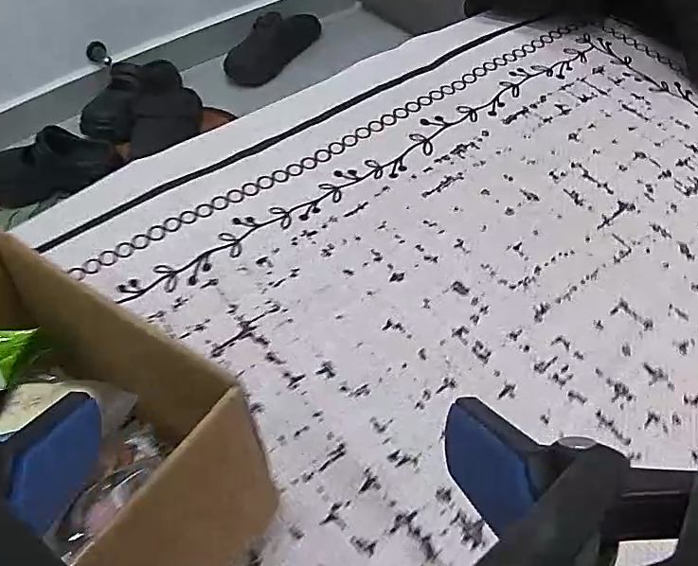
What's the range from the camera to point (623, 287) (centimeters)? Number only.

33.7

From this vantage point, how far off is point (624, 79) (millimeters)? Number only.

456

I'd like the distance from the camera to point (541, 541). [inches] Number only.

2.9

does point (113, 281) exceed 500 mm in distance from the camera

no

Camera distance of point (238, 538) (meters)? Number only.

0.235

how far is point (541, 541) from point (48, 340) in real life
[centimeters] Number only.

25.9

